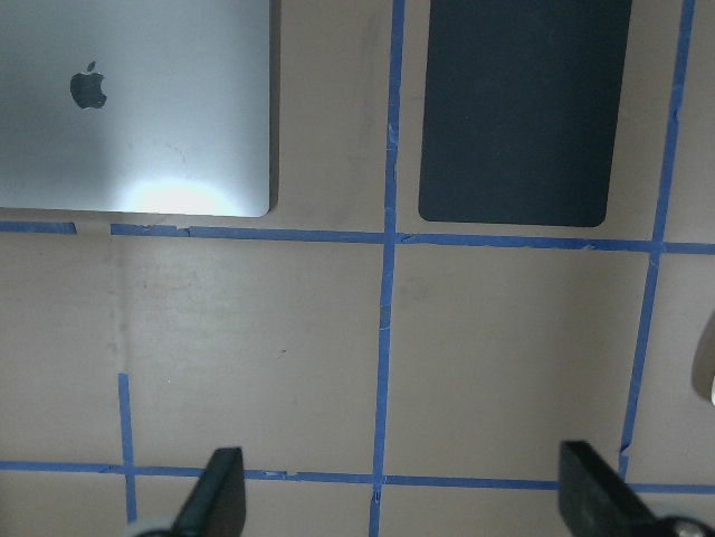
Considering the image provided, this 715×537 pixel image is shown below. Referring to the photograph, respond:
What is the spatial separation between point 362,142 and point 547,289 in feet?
0.70

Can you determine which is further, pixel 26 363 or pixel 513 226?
pixel 26 363

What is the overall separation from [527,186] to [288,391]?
288 millimetres

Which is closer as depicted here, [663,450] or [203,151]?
[203,151]

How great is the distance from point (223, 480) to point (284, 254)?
1.147 feet

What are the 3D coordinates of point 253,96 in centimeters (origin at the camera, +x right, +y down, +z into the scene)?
(-8.9, -14.3, 43.4)

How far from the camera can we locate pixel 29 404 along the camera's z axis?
0.50m

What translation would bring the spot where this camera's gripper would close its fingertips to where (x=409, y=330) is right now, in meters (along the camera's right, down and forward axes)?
(0.034, 0.000, 0.321)

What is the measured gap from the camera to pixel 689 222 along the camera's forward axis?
18.05 inches

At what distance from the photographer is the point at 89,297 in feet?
1.57

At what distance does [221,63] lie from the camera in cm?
42.9

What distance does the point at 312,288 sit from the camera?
1.556 ft

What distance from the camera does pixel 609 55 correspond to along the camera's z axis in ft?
1.41

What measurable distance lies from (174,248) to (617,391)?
1.418 ft

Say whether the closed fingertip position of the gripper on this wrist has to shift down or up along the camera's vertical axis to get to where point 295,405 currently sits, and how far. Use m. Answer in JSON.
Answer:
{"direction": "down", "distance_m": 0.073}

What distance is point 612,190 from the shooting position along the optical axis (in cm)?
45.4

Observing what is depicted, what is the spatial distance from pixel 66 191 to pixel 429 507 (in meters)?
0.45

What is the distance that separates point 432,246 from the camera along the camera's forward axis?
465 mm

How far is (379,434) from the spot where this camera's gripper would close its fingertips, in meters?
0.36

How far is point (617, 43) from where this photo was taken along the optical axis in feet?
1.41

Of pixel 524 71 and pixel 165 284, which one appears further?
pixel 165 284

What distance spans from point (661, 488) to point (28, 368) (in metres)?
0.63

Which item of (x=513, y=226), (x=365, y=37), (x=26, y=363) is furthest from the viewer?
(x=26, y=363)

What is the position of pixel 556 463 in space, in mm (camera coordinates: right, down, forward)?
(192, 191, 507)

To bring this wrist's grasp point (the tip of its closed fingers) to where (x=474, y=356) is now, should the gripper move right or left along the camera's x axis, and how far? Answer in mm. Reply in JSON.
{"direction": "right", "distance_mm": 95}

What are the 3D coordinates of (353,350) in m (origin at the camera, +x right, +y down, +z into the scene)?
(-0.006, 0.077, 0.486)

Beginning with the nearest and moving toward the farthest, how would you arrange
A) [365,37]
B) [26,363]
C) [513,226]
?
[365,37], [513,226], [26,363]
